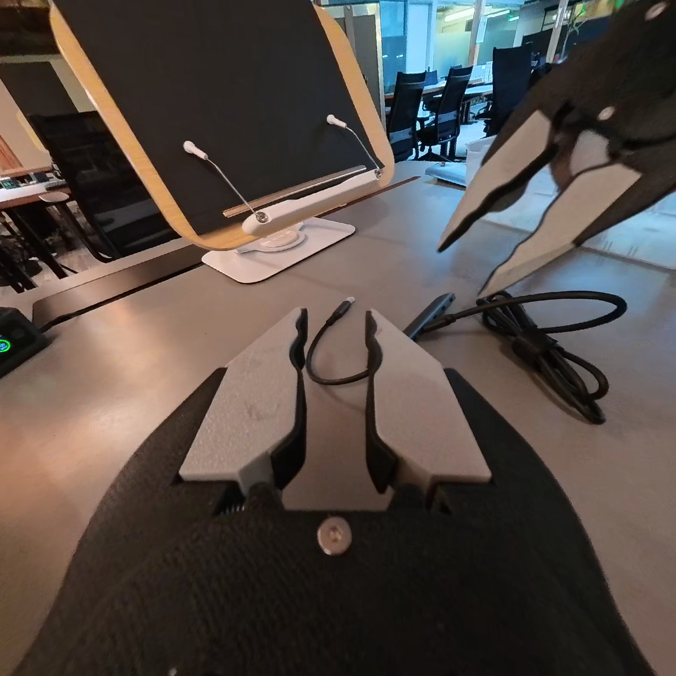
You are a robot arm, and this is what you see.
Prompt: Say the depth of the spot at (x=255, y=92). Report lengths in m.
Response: 0.316

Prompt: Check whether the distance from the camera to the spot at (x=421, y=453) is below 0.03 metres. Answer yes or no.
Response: No

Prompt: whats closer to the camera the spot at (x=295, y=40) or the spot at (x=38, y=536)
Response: spot at (x=38, y=536)

